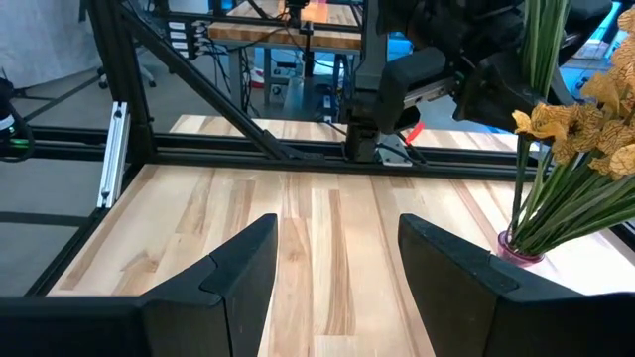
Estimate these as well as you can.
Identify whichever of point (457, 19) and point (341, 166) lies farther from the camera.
point (341, 166)

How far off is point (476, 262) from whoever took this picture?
about 7.1 centimetres

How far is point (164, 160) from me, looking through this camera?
about 52.8 centimetres

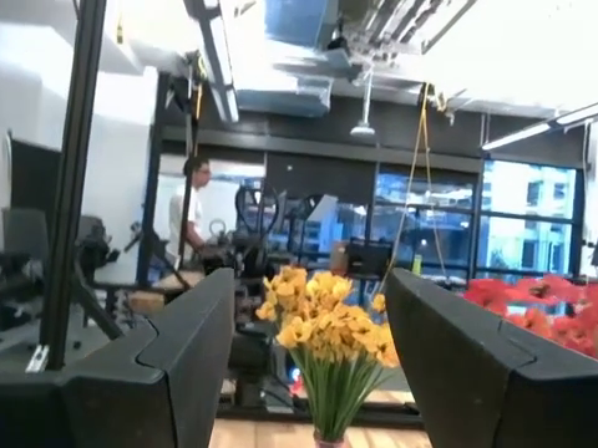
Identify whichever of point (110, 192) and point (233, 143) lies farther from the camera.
point (233, 143)

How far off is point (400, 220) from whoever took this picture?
about 501.2 centimetres

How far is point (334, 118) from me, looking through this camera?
about 504.0 centimetres

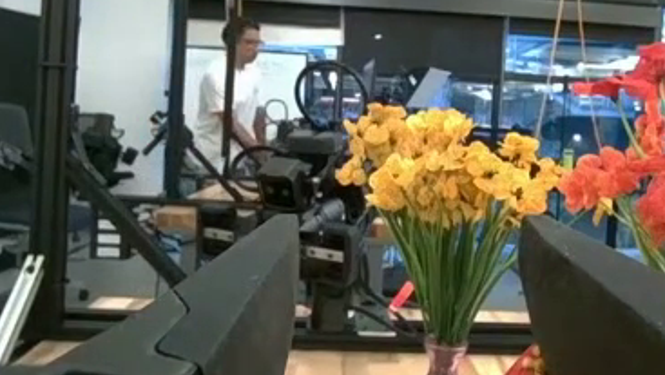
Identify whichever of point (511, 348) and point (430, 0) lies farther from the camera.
point (430, 0)

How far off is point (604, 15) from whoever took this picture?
about 478.8 centimetres

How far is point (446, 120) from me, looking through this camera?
about 45.7 centimetres

